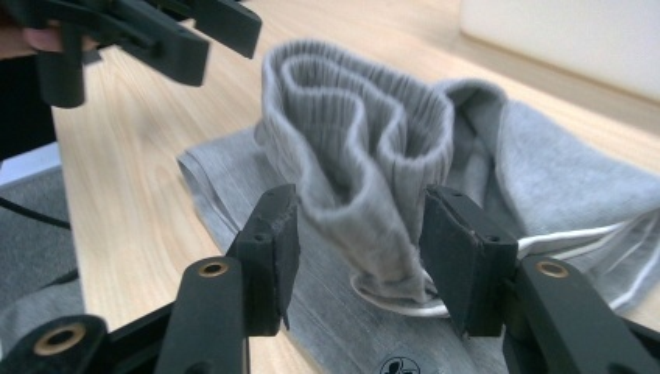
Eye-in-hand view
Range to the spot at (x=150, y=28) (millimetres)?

141 mm

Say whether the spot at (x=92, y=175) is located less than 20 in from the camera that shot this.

yes

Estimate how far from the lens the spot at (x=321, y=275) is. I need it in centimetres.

18.2 cm

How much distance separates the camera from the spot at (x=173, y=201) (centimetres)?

23.3 cm

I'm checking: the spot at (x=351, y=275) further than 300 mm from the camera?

no

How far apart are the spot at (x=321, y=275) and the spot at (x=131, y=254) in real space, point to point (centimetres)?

12.0 cm

